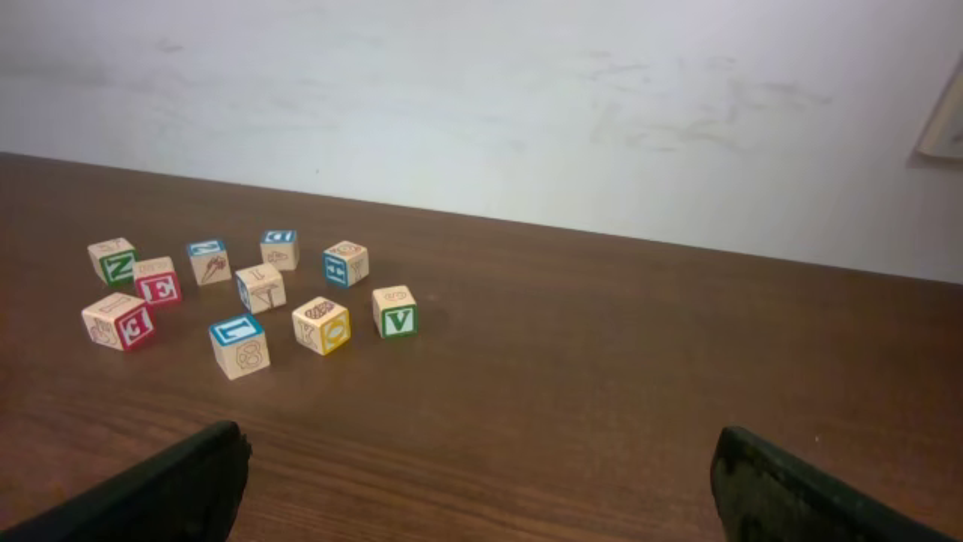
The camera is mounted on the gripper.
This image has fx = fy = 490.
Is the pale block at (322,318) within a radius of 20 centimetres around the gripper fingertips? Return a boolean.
False
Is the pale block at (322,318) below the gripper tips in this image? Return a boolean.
False
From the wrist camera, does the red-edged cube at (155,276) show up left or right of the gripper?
left
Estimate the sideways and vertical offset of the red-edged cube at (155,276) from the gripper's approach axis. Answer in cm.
left by 27.5, down by 10.5
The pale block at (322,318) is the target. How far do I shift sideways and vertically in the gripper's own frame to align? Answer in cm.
left by 11.9, down by 11.7
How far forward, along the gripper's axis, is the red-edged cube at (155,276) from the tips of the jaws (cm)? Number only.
29.8
